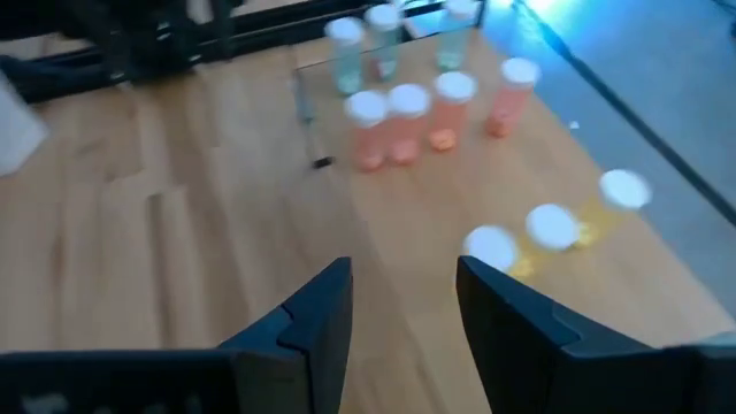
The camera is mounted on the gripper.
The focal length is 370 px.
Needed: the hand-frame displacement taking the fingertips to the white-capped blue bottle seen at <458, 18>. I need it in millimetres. 59mm to the right; 94mm up; 251mm forward.
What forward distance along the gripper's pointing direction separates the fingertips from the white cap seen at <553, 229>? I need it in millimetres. 87mm.
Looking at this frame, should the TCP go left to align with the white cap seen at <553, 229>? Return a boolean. False
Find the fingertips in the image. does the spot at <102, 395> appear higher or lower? Lower.
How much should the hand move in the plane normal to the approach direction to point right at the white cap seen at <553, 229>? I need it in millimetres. 85mm to the right; 25mm down.
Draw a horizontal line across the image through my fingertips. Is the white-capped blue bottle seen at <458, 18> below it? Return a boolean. False.
